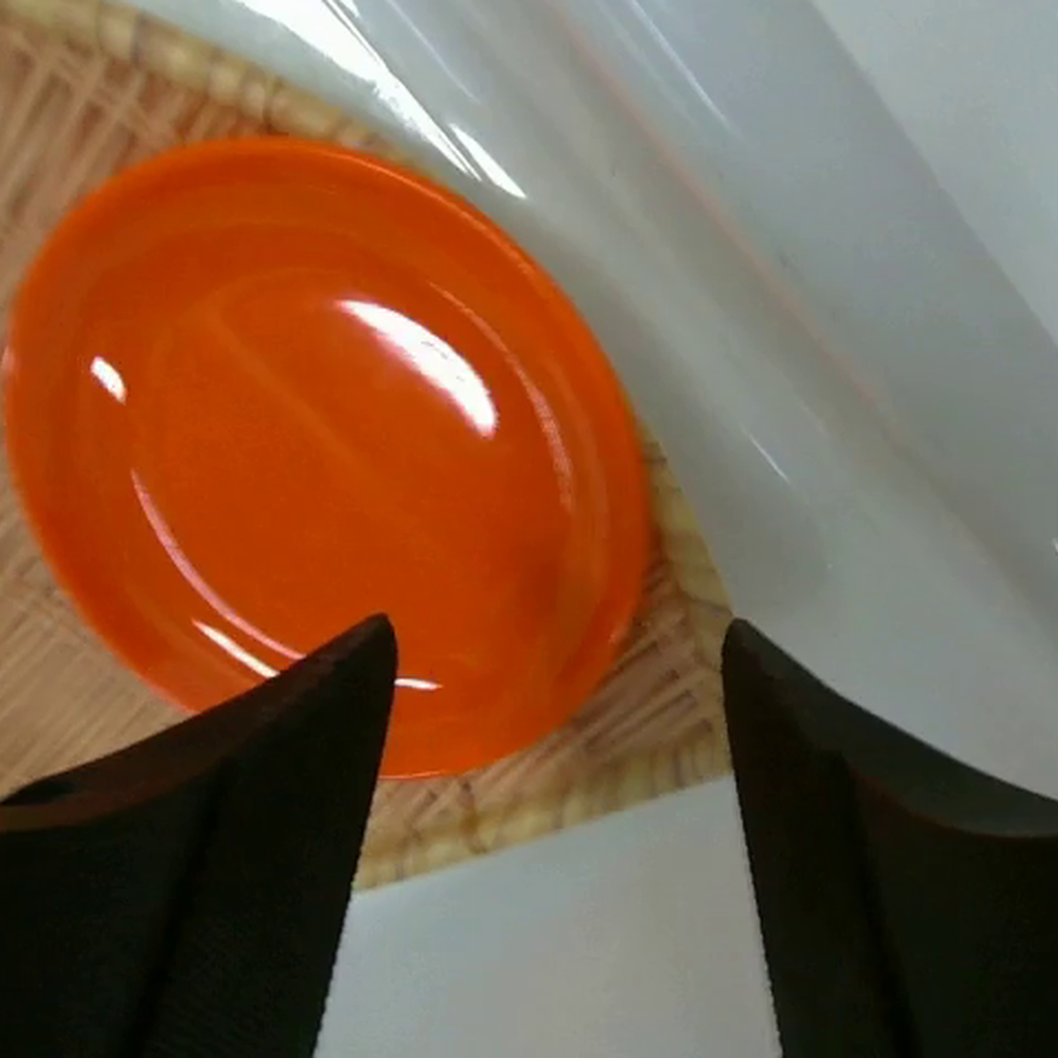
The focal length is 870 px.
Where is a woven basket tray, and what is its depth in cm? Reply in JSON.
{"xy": [9, 104], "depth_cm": 16.8}
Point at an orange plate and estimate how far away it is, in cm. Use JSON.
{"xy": [303, 406], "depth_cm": 18.9}
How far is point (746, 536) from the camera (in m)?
0.219
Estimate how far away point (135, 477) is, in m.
0.199
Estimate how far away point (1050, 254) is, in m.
0.200
